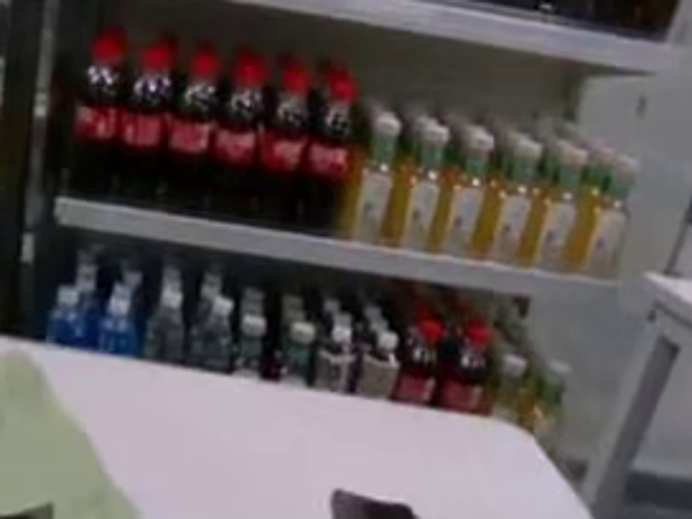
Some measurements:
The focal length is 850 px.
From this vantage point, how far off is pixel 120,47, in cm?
121.6 cm.
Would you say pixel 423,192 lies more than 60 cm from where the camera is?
Yes.
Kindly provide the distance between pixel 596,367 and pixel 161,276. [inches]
29.0 in.
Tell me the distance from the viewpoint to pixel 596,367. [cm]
148.5 cm.
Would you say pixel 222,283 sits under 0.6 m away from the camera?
No.
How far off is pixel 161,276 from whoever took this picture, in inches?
55.6 in.
